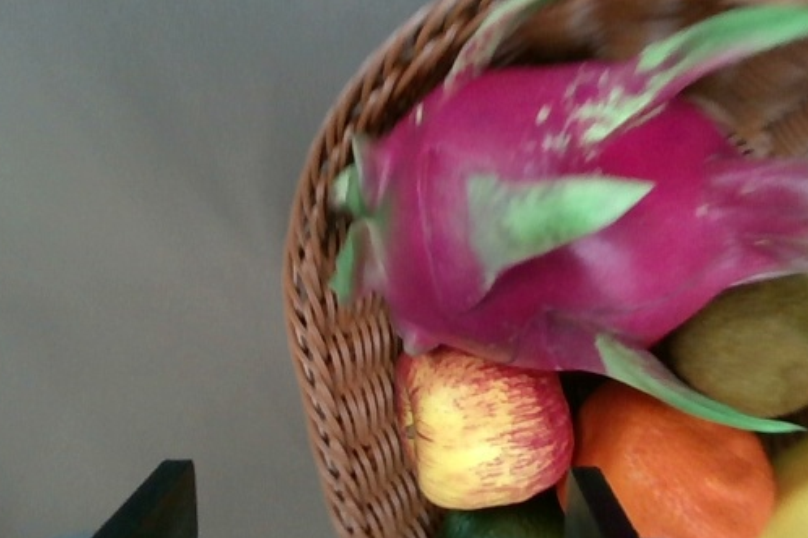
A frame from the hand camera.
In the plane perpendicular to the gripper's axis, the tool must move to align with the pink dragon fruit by two inches to the right and three inches up.
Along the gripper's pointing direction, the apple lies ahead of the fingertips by two inches.
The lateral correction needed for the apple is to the right.
